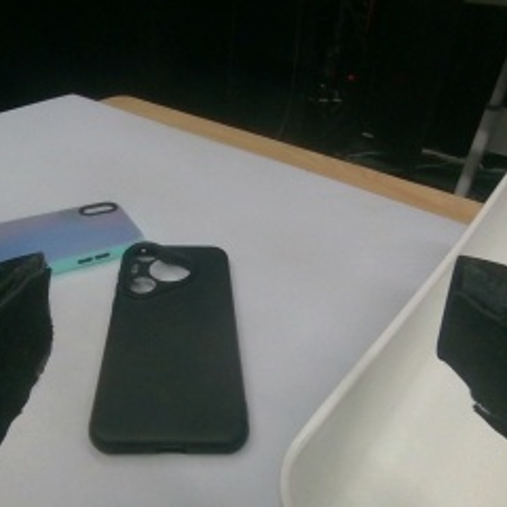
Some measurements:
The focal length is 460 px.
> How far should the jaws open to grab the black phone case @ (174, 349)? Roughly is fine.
Maybe 74 millimeters.
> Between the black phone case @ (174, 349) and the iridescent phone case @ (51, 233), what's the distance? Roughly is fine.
That's roughly 166 millimeters.
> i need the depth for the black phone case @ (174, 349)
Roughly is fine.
Close to 260 millimeters.
